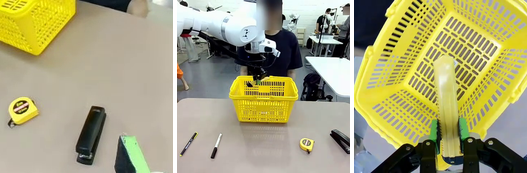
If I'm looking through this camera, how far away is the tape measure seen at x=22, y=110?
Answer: The depth is 66.2 cm.
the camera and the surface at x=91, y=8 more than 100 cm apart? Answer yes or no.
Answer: no
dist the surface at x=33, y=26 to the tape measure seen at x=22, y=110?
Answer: I get 19.7 cm.
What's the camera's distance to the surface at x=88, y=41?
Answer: About 78.3 cm from the camera.
